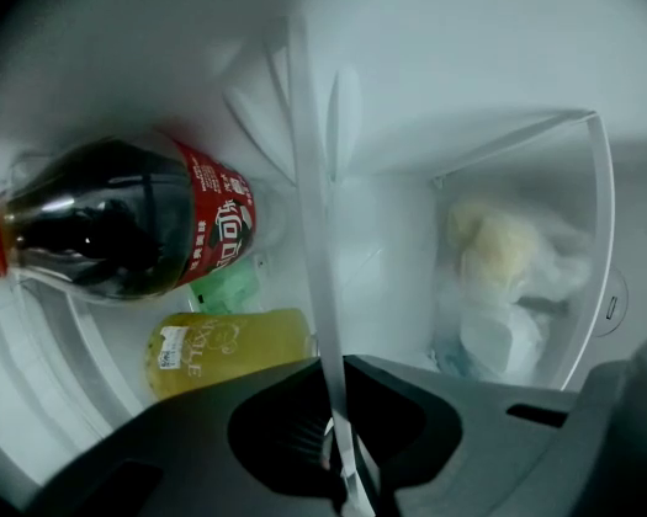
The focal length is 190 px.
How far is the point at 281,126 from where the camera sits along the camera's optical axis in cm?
11.9

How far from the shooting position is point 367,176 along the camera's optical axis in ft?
1.002

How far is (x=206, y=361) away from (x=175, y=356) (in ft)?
0.101

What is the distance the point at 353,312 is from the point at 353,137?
0.302 metres

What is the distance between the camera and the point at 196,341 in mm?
125

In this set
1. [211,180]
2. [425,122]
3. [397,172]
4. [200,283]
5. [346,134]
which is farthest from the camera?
[397,172]

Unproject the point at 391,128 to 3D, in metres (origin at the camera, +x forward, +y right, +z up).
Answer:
(0.143, 0.058, 0.118)

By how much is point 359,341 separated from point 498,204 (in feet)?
1.149

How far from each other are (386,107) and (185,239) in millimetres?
156

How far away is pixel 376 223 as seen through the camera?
1.066 feet

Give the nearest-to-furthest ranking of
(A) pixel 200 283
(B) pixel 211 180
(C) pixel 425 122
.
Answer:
(B) pixel 211 180 < (C) pixel 425 122 < (A) pixel 200 283

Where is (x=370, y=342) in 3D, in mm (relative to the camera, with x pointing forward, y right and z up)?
(372, 100, -184)

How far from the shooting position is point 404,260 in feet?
1.098

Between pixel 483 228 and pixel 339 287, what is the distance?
0.260 m

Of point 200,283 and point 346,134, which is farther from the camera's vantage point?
point 200,283

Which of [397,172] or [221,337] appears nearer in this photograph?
[221,337]

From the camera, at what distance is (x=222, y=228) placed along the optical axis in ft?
0.382

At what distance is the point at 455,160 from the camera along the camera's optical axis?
208mm

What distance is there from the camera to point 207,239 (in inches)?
4.11

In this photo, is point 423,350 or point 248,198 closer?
point 248,198

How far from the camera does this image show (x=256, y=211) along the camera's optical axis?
0.186 m

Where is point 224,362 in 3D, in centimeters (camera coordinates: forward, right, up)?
(11.4, -7.1, -7.3)

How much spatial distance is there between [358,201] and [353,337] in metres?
0.276
